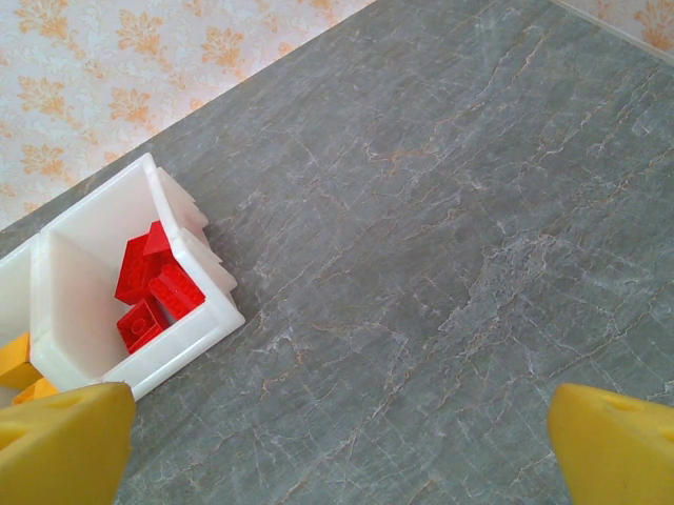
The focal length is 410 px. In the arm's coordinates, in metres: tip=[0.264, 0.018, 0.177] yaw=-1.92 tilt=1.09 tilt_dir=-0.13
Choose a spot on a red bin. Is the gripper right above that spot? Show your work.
Red bin: pixel (158, 352)
Where the gripper would land: (464, 472)
Gap right in the picture: about -0.203 m
Gap up in the picture: about 0.083 m
Picture right, in the arm's axes = (cos(yaw), sin(yaw)) = (cos(-1.92), sin(-1.92)) = (-0.342, -0.940)
Picture up, in the arm's axes = (-sin(yaw), cos(yaw)) = (0.940, -0.342)
Move = gap right * picture right + gap up * picture up = -0.203 * (-0.342, -0.940) + 0.083 * (0.940, -0.342) = (0.147, 0.162) m
Target = tip + move = (0.264, 0.018) + (0.147, 0.162) = (0.411, 0.180) m
Distance to move = sqrt(0.147^2 + 0.162^2) = 0.219 m
Lined up (within 0.02 m)? 0.219 >= 0.02, so no
